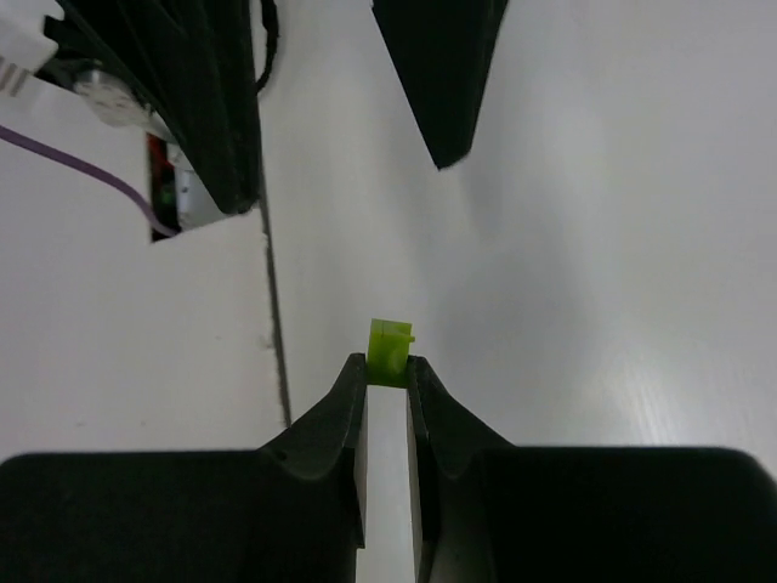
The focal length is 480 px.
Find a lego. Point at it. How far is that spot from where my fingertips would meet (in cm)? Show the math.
Where the fingertips would meet: pixel (388, 367), depth: about 14.9 cm
Lego: pixel (390, 350), depth: about 13.8 cm
Ahead = object depth - fingertip depth = 13.8 - 14.9 = -1.1 cm
Right of the fingertips: about 0.1 cm
Down from the fingertips: about -0.6 cm
Total distance = sqrt(ahead^2 + right^2 + down^2) = sqrt((-1.1)^2 + 0.1^2 + (-0.6)^2) = 1.3 cm
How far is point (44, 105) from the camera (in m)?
0.56
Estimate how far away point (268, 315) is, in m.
0.41
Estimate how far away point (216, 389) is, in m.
0.42
